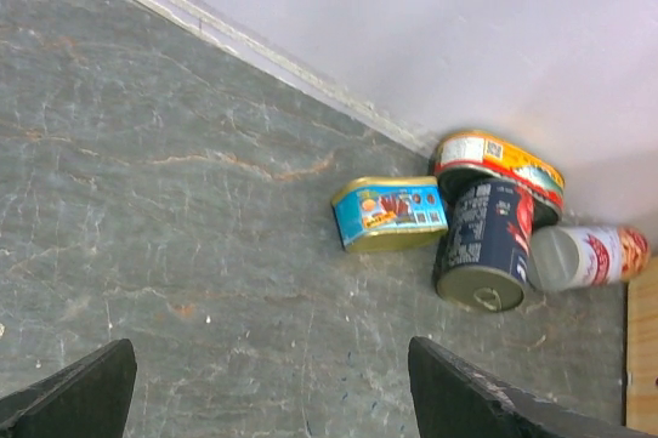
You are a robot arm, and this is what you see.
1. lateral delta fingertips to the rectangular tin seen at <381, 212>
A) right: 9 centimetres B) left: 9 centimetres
A)
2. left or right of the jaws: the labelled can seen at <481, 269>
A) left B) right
B)
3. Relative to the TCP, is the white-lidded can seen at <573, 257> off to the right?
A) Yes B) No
A)
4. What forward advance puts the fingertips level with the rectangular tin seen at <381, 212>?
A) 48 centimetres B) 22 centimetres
B)
